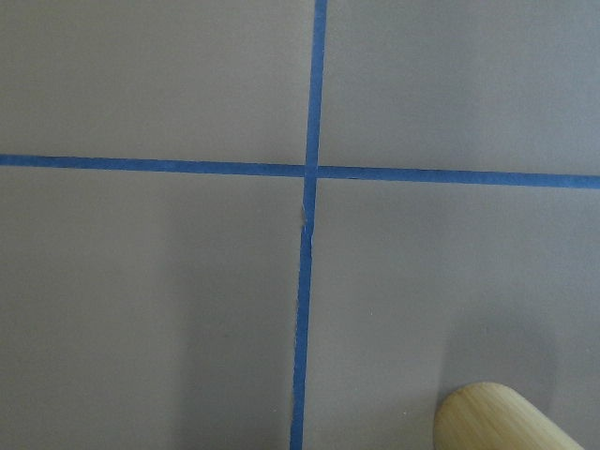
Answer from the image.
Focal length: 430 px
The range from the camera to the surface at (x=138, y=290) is three hundred sixty-four millimetres.
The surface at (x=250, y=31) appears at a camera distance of three hundred sixty-four millimetres.
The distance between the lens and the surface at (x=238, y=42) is three hundred sixty-four millimetres.
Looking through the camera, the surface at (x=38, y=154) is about three hundred seventy-four millimetres away.
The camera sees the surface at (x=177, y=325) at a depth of three hundred sixty millimetres.
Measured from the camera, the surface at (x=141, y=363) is three hundred sixty-one millimetres away.
